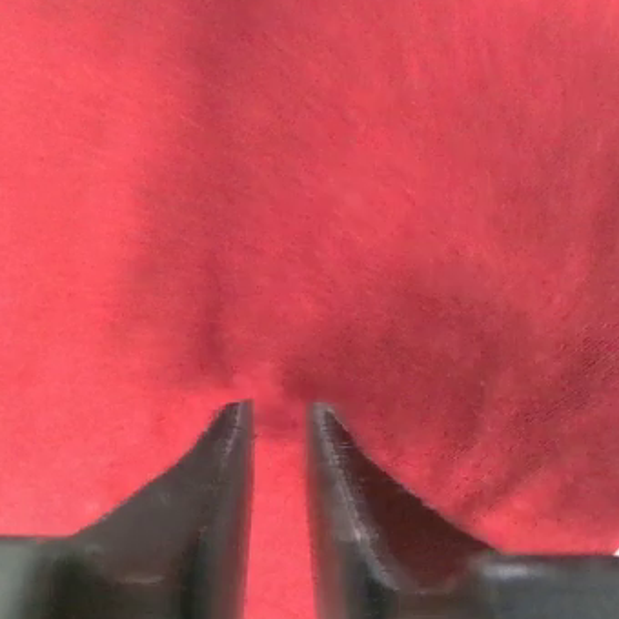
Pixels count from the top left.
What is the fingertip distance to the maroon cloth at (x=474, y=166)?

About 64 millimetres

